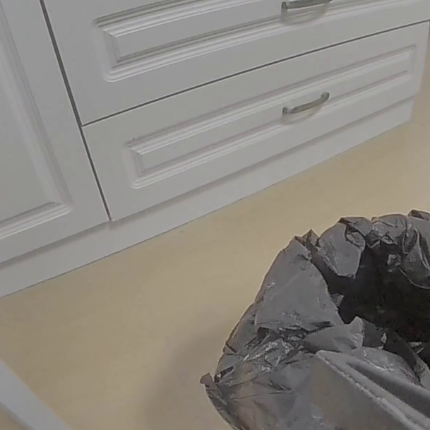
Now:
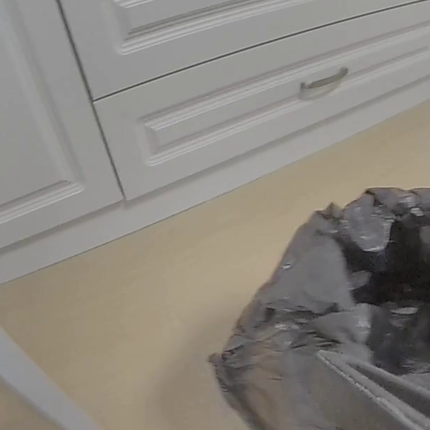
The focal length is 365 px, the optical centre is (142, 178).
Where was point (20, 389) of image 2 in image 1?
[13, 409]
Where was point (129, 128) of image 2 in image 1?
[116, 152]
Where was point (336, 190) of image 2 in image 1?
[314, 216]
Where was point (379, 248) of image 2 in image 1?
[351, 272]
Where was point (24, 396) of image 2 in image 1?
[16, 415]
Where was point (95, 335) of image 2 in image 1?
[81, 353]
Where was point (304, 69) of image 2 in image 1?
[287, 95]
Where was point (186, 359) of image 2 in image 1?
[171, 376]
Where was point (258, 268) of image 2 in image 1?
[240, 288]
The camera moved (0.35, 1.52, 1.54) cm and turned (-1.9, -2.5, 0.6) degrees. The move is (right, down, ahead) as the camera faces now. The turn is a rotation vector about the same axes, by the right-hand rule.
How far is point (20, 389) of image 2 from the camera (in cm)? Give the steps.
In image 1: (13, 409)
Lens distortion: too large to triangulate
Depth by eye ≈ 25.0 cm
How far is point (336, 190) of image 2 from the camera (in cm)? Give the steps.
In image 1: (314, 216)
Lens distortion: too large to triangulate
Depth by eye ≈ 60.9 cm
